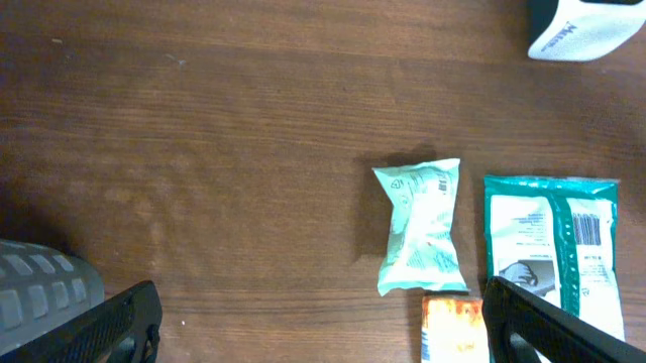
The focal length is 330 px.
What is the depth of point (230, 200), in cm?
32.1
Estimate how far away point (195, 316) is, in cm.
30.4
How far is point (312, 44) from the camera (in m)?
0.349
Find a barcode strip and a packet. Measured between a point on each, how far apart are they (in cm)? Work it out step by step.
Barcode strip: at (586, 221), depth: about 32.3 cm
Packet: at (420, 186), depth: about 29.4 cm
Difference in the image plane: about 17.9 cm
Depth difference = 32.3 - 29.4 = 2.9 cm
Straight-line distance = sqrt(difference in the image plane^2 + depth difference^2) = sqrt(17.9^2 + 2.9^2) = 18.1 cm
